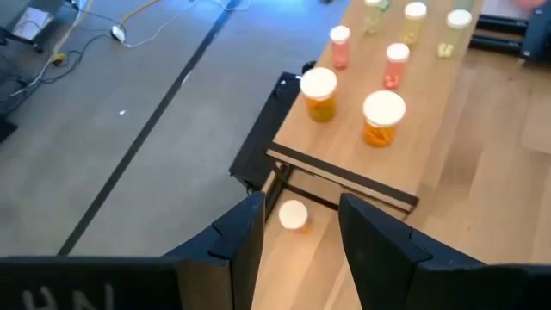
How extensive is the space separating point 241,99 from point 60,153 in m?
1.24

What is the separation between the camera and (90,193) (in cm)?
159.8

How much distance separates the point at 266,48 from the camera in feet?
5.99

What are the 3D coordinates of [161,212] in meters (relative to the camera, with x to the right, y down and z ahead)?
(-0.604, 0.283, 1.446)

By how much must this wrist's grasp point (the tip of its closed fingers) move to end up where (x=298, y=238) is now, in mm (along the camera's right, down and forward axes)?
(26, 119, 369)

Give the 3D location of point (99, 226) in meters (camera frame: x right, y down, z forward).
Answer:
(-0.961, 0.368, 1.491)

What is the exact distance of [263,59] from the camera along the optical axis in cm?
178.3

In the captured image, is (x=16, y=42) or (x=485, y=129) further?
(x=16, y=42)

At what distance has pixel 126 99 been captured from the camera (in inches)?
73.91

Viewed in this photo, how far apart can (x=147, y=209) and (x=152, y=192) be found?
0.314 feet

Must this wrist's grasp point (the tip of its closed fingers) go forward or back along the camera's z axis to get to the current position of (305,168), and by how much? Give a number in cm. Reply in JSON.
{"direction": "forward", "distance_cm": 25.2}

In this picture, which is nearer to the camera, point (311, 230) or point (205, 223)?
point (311, 230)

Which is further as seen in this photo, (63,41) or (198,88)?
(63,41)

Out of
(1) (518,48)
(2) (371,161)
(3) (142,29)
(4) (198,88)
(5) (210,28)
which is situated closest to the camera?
(2) (371,161)

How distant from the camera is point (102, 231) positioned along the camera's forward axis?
1.47 m

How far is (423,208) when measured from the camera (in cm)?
45.8

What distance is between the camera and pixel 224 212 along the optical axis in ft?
4.50

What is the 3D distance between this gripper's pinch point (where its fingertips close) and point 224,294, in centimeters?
5.9

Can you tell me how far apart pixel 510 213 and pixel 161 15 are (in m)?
2.53

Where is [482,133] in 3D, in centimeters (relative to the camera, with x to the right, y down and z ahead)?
(36.4, -4.4, 49.0)

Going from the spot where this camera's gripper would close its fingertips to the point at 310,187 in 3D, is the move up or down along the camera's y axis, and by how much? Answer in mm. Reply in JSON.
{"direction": "down", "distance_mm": 35}

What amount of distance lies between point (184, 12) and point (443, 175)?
2.31 meters

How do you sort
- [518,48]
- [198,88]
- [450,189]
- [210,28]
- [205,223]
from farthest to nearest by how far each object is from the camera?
[210,28] > [198,88] > [205,223] > [518,48] > [450,189]

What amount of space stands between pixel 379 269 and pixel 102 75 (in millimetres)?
2461

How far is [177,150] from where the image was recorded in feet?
5.24

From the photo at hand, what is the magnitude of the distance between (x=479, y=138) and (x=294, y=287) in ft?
1.35

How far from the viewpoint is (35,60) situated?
91.17 inches
